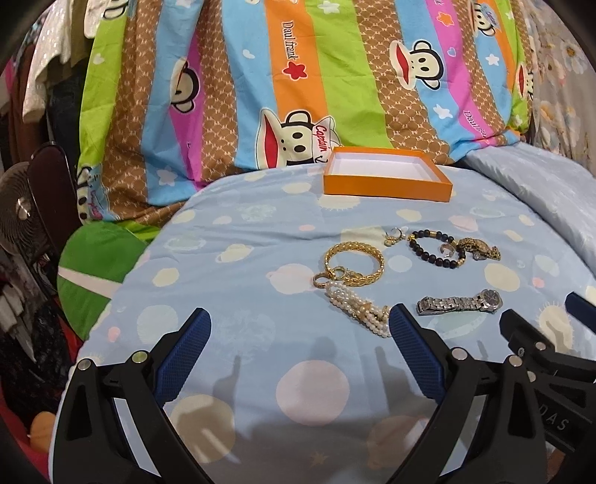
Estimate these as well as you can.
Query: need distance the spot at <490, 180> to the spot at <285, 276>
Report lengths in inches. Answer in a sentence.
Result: The straight-line distance between the spot at <490, 180> and the spot at <285, 276> is 19.9 in.
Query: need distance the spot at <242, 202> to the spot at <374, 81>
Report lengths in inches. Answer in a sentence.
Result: The straight-line distance between the spot at <242, 202> and the spot at <374, 81> is 19.5 in.
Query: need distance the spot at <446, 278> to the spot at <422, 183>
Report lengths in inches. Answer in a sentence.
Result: The straight-line distance between the spot at <446, 278> and the spot at <422, 183> is 6.7 in.
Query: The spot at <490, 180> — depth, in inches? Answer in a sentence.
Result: Measured from the camera, the spot at <490, 180> is 14.6 in away.
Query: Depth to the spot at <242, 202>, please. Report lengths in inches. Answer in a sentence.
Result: Looking through the camera, the spot at <242, 202> is about 14.2 in away.
